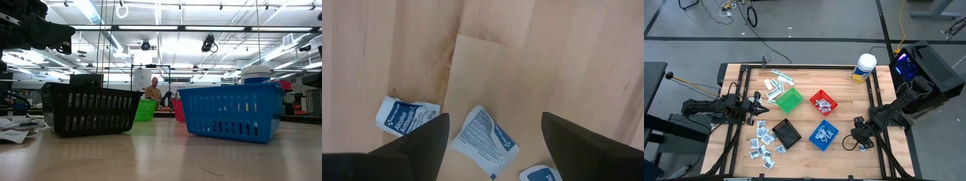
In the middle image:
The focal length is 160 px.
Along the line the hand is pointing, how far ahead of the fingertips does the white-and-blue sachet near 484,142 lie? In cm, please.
About 1.2 centimetres along the axis.
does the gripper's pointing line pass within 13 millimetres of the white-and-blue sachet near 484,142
No.
